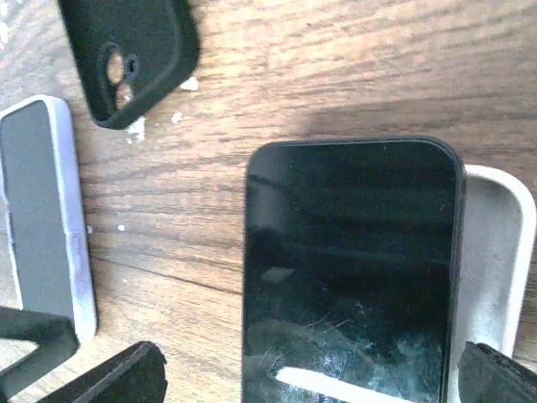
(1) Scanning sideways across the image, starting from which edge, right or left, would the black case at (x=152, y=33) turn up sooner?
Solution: left
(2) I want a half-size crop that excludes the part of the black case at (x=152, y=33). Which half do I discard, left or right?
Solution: left
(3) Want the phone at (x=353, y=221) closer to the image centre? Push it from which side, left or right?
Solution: right
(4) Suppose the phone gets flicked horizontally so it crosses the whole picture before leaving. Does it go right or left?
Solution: left
